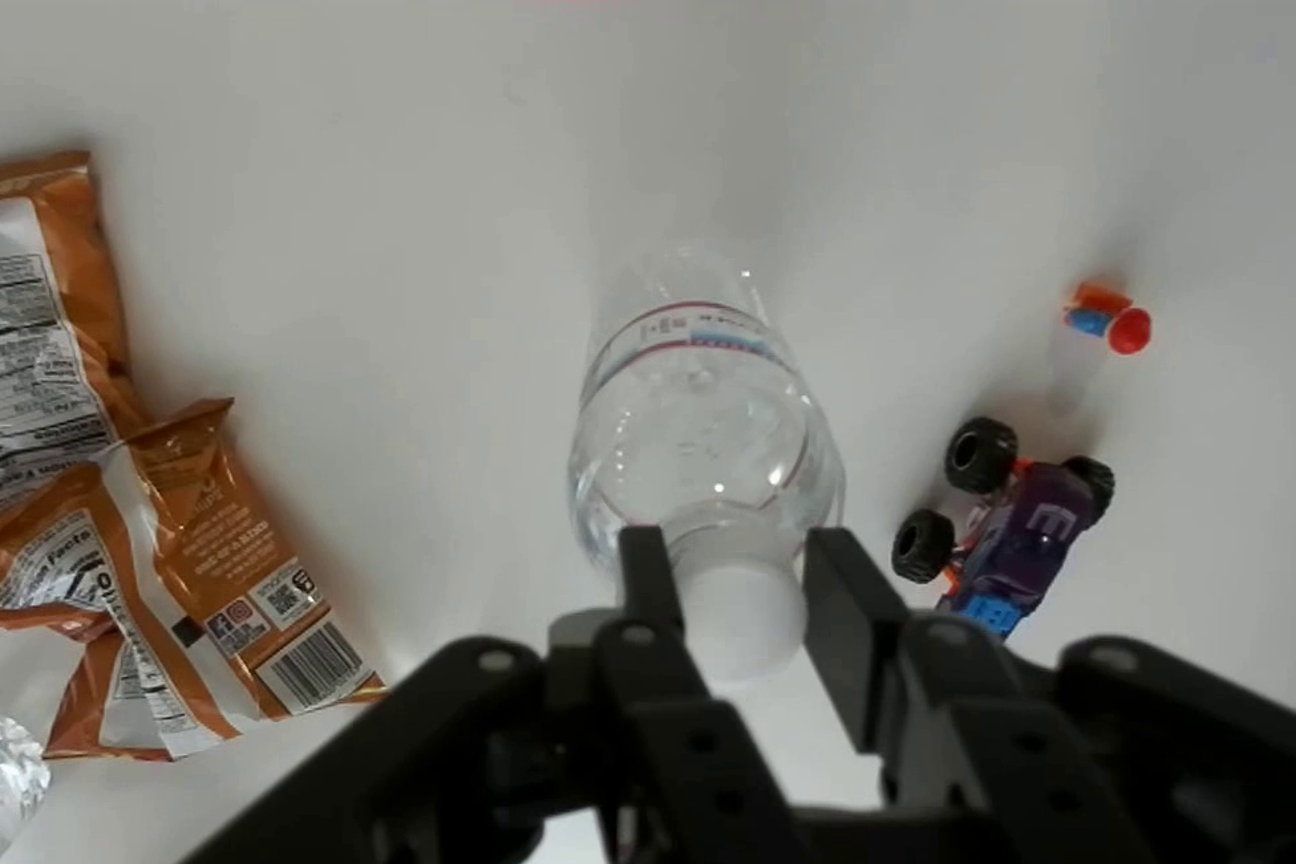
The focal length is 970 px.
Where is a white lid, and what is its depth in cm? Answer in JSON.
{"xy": [741, 592], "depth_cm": 16.8}
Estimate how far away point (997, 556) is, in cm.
33.2
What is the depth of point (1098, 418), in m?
0.353
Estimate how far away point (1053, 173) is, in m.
0.320
